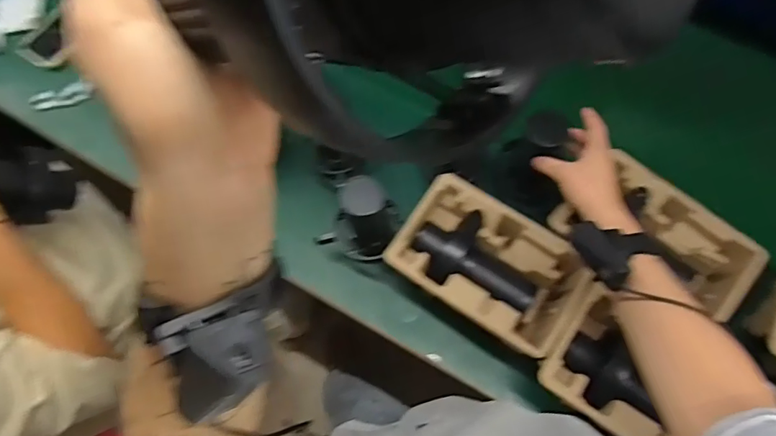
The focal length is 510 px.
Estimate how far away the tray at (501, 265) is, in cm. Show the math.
Opposite edges: (415, 206), (579, 311)
True size ≈ 26.1 cm
Apparent size = √((579 − 415)² + (311 − 206)²) = 195 px
Depth = focal length × true size ÷ apparent size = 510 × 26.1 ÷ 195 = 68.3 cm
